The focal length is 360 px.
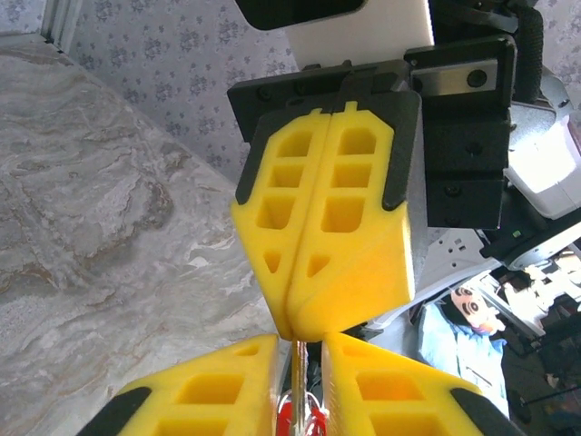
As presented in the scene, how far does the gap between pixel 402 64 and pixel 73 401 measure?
44.7 centimetres

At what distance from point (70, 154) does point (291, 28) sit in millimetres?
567

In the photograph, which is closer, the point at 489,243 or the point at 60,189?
the point at 489,243

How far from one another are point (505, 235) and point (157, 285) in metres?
0.462

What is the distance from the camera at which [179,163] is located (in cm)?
71.4

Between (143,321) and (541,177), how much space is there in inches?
18.99

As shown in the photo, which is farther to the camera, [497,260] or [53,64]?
[53,64]

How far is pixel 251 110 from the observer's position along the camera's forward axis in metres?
0.143

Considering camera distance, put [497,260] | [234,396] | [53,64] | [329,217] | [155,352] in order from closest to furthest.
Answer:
[234,396], [329,217], [497,260], [155,352], [53,64]

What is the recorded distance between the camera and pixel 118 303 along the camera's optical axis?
46.7 centimetres

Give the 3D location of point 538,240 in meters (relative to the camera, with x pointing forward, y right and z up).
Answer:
(0.384, 0.265, -0.024)

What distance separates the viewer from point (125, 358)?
0.431 m

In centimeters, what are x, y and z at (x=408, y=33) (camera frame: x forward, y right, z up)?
(12.2, 3.9, 6.4)

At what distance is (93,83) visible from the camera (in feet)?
2.316

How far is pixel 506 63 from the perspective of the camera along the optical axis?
0.114m

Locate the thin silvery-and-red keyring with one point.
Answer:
[304,421]

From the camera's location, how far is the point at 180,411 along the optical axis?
0.058m

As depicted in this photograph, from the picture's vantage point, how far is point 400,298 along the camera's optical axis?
9.7 centimetres
